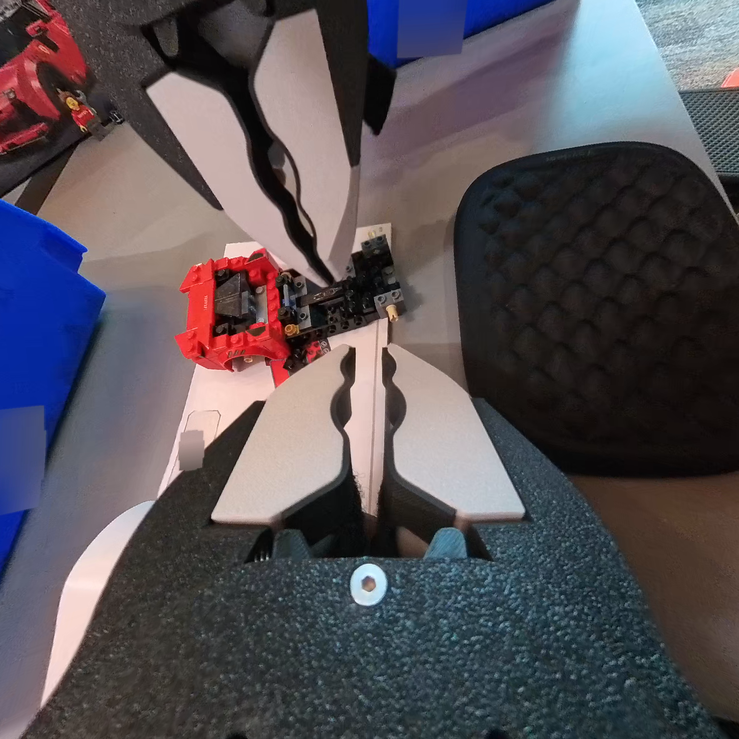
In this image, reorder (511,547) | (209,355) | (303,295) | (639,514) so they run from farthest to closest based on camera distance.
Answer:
(303,295)
(209,355)
(639,514)
(511,547)

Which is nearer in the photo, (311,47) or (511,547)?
(511,547)

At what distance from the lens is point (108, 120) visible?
364 mm

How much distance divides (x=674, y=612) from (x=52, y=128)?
2.049ft

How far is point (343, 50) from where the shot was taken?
9.6 centimetres

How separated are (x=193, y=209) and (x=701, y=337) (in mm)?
347

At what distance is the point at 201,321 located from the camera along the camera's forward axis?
6.81 inches

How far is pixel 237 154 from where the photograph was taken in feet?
0.380

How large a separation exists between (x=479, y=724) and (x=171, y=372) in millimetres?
228

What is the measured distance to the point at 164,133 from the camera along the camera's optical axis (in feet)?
0.370

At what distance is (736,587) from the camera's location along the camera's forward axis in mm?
112

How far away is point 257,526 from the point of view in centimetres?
6.3

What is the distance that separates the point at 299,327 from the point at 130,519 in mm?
131

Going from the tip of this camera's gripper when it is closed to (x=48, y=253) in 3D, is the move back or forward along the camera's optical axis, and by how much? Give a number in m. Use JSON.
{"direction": "forward", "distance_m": 0.055}

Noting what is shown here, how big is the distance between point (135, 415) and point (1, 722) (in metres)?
0.151

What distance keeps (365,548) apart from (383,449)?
4.5 centimetres

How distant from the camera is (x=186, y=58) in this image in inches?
4.02

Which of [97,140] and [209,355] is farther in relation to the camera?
[97,140]

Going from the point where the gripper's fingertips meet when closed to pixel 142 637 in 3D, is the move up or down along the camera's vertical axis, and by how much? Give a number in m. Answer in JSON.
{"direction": "down", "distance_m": 0.048}

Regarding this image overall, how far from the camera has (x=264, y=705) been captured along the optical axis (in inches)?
1.53

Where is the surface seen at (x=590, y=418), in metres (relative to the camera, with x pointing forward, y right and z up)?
(0.127, 0.091, -0.020)

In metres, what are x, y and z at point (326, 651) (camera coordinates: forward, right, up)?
(0.043, -0.006, -0.039)

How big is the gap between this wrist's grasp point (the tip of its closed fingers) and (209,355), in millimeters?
92

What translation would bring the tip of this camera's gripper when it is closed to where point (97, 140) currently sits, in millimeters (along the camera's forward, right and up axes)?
(214, -314, 256)

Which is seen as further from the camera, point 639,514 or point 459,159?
point 459,159

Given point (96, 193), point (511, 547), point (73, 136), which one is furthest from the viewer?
point (73, 136)

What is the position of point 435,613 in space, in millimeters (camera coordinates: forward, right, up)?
(46, 10, -36)
